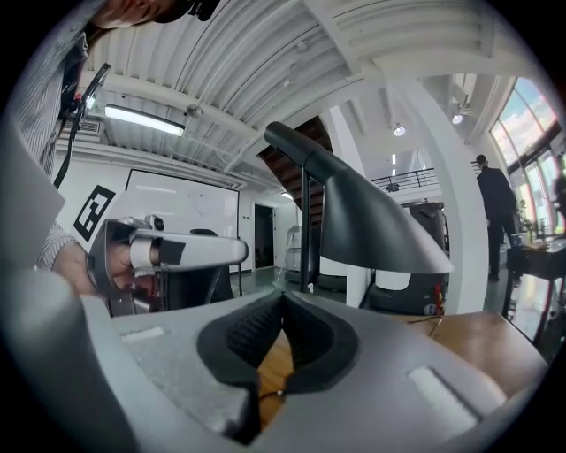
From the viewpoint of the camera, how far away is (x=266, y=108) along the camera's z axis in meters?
1.487

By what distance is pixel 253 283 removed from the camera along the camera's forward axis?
8.350ft

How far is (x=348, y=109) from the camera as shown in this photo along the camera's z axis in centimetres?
350.6

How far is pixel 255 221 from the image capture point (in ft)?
12.999

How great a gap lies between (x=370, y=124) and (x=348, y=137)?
12.846 ft

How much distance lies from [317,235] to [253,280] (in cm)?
169.3

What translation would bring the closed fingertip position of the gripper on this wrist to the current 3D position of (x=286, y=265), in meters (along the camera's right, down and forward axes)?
(0.063, 0.709, 2.415)

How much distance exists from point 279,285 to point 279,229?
1985 mm

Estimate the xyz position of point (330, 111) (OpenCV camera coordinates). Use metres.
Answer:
(0.556, -1.393, 1.260)

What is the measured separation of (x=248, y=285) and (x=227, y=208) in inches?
65.38

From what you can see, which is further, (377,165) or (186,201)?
(377,165)

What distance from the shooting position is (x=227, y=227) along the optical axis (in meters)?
1.452

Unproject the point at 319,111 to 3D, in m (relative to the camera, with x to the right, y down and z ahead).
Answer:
(0.444, -1.432, 1.332)

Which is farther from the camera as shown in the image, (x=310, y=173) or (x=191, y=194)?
(x=191, y=194)

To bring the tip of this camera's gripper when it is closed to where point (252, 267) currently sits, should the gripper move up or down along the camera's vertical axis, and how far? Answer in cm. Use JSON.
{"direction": "down", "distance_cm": 112.1}

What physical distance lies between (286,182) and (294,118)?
135.2cm

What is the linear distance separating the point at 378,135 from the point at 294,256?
610.7 cm

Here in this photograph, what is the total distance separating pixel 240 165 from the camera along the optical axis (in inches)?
103.97

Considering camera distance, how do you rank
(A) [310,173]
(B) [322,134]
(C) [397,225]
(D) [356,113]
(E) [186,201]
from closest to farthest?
1. (C) [397,225]
2. (A) [310,173]
3. (E) [186,201]
4. (B) [322,134]
5. (D) [356,113]

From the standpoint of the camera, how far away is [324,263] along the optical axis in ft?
6.230

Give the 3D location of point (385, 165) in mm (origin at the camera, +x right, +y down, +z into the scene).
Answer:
(4853, -2920, 5180)

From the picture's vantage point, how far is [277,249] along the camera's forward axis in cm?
410.1

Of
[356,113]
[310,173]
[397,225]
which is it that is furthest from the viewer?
[356,113]

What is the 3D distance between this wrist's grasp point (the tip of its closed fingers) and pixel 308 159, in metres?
0.159

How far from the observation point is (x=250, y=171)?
2892 millimetres

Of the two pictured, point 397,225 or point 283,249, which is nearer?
point 397,225

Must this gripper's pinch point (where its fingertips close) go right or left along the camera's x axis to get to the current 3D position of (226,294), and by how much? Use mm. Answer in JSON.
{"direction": "left", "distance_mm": 352}
